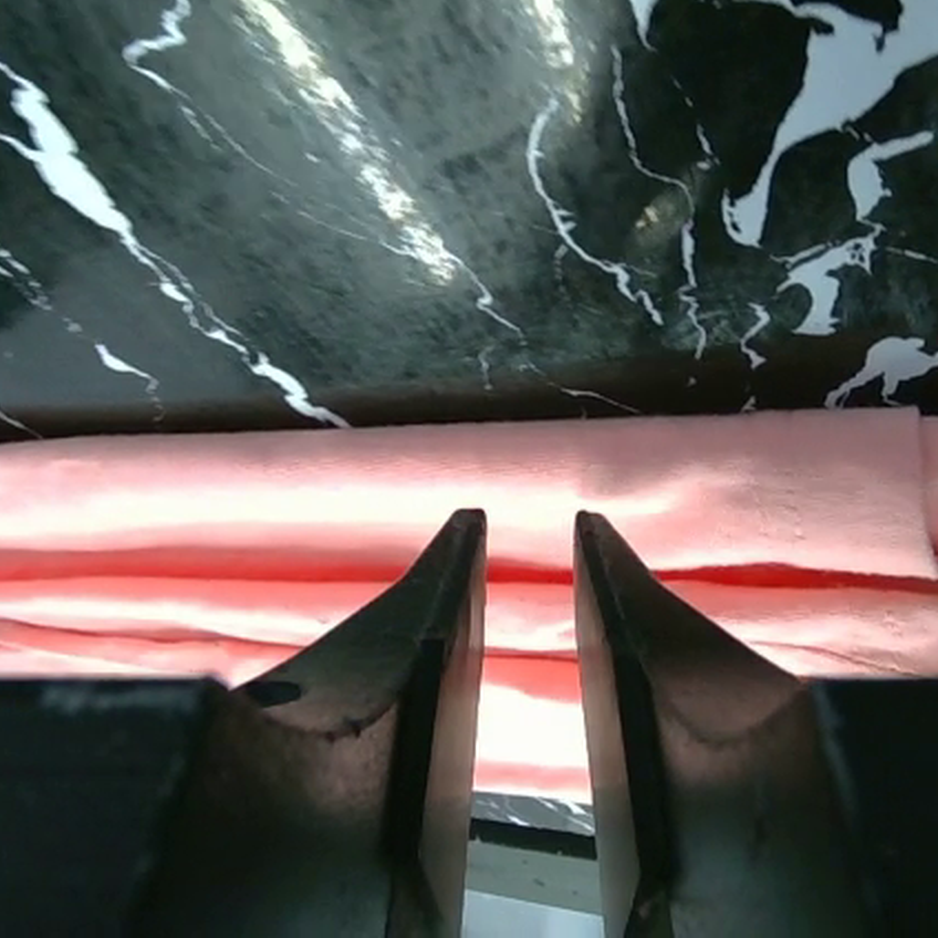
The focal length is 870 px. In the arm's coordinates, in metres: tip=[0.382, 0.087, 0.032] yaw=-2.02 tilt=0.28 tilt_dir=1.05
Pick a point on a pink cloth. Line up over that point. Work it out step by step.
Pink cloth: at (109, 556)
Spot straight below the gripper: (545, 476)
Gap right in the image ≈ -0.124 m
Gap up in the image ≈ -0.077 m
Image right, in the arm's axes = (cos(yaw), sin(yaw)) = (cos(-2.02), sin(-2.02)) = (-0.434, -0.901)
Image up, in the arm's axes = (-sin(yaw), cos(yaw)) = (0.901, -0.434)
Move = gap right × image right + gap up × image up = -0.124 × (-0.434, -0.901) + (-0.077) × (0.901, -0.434) = (-0.016, 0.145) m
Target = tip + move = (0.382, 0.087) + (-0.016, 0.145) = (0.366, 0.232) m
Distance to move = √((-0.016)² + 0.145²) = 0.146 m
Lined up already (within 0.02 m)? 0.146 ≥ 0.02, so no
